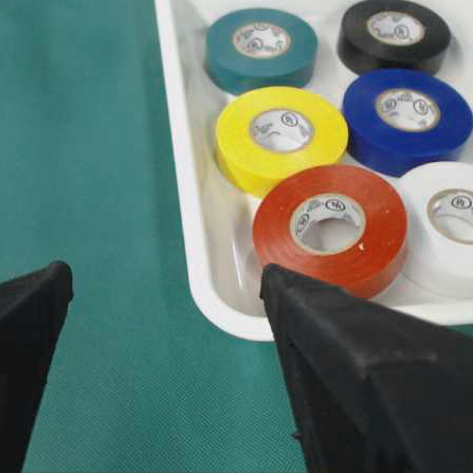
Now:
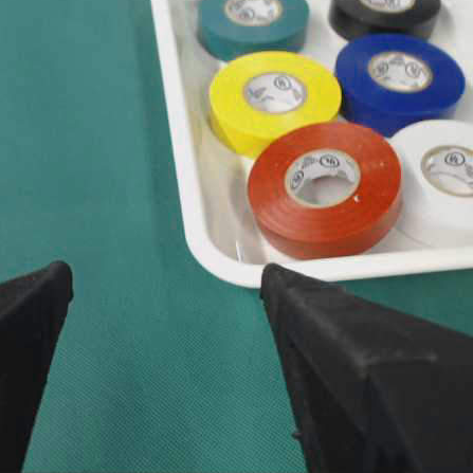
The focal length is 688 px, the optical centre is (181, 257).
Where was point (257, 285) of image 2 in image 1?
[261, 337]
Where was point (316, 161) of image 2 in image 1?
[322, 204]
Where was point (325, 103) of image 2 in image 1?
[332, 142]
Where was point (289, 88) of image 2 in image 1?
[296, 125]
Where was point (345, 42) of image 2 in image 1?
[354, 77]
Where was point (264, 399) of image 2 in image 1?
[265, 450]
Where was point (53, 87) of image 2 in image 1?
[59, 117]
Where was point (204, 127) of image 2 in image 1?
[210, 162]
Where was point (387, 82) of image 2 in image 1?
[395, 120]
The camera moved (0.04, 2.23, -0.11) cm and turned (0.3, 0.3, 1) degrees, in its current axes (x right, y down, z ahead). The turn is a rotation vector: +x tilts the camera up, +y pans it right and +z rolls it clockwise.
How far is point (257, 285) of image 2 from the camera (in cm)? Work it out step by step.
Same point in image 1: (261, 337)
Lens distortion: small
With the camera's turn undone = (261, 337) rotated by (-0.3, -0.3, -1) degrees = (259, 339)
Shift in y = 339 - 285 = 54 px
Pixels from centre = 339 - 257 = 82 px
Depth = (focal length * move down - pixels from centre * move ahead) / shift = (688 * 2.23 - 82 * (-0.11)) / 54 = (1534.24 - (-9.02)) / 54 = 1543.26 / 54 = 28.6 cm
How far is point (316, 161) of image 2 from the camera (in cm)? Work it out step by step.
Same point in image 1: (322, 204)
Lens distortion: small
With the camera's turn undone = (322, 204) rotated by (-0.3, -0.3, -1) degrees = (317, 205)
Shift in y = 205 - 161 = 44 px
Pixels from centre = 205 - 257 = -52 px
Depth = (focal length * move down - pixels from centre * move ahead) / shift = (688 * 2.23 - (-52) * (-0.11)) / 44 = (1534.24 - 5.72) / 44 = 1528.52 / 44 = 34.7 cm
